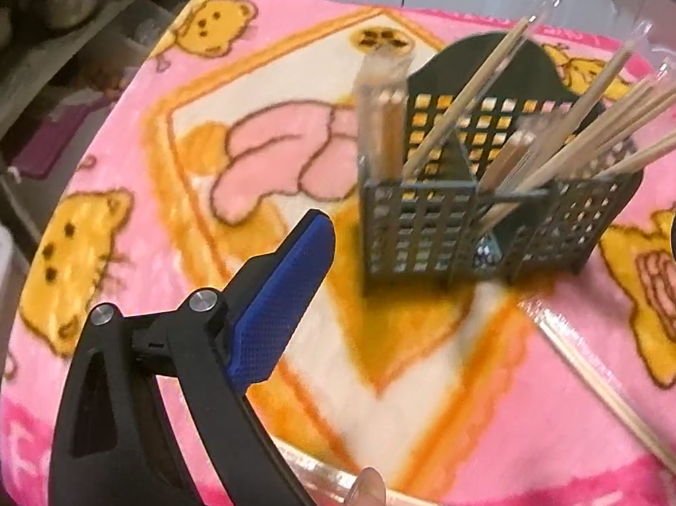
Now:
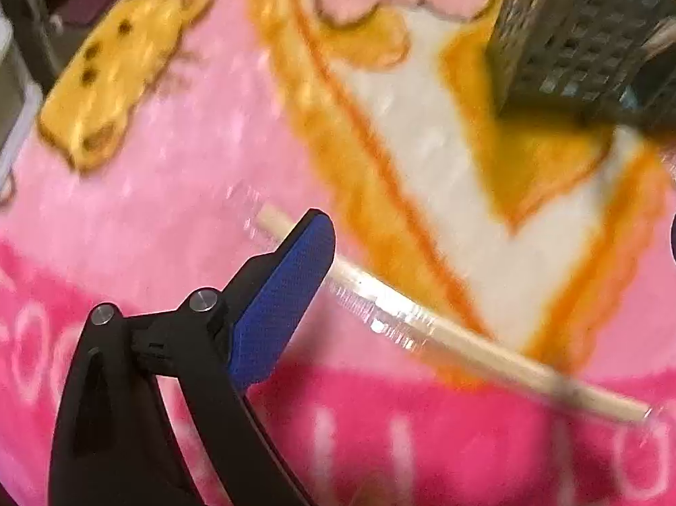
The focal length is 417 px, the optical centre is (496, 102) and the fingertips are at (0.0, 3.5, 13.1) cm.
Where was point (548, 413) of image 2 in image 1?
out of view
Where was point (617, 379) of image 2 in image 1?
[478, 502]
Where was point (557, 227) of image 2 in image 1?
[417, 386]
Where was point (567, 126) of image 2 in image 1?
[427, 293]
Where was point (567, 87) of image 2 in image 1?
[417, 265]
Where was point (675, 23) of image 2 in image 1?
[497, 205]
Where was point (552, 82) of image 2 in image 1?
[401, 264]
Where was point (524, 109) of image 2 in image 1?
[385, 285]
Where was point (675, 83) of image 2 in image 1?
[520, 244]
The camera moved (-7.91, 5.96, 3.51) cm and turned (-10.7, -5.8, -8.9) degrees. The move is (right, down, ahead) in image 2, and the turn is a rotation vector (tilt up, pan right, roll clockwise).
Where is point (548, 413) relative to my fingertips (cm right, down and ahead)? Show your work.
In image 1: out of view, so can't triangulate
Estimated depth ≈ 13.5 cm
Right of the camera ≈ 2.1 cm
Down from the camera ≈ 12.8 cm
Offset = (right, down, depth) - fingertips = (2.1, 12.8, 13.5) - (0.0, 3.5, 13.1) = (2.1, 9.3, 0.4) cm
If I closed now, would that point be between the fingertips? no
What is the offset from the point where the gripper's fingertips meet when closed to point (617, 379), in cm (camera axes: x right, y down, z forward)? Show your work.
In image 1: (478, 502)
Lens distortion: too large to triangulate
Estimated depth ≈ 15.3 cm
Right of the camera ≈ 5.5 cm
Down from the camera ≈ 12.6 cm
Offset = (right, down, depth) - fingertips = (5.5, 12.6, 15.3) - (0.0, 3.5, 13.1) = (5.5, 9.1, 2.2) cm
If I closed now, would that point be between the fingertips? no
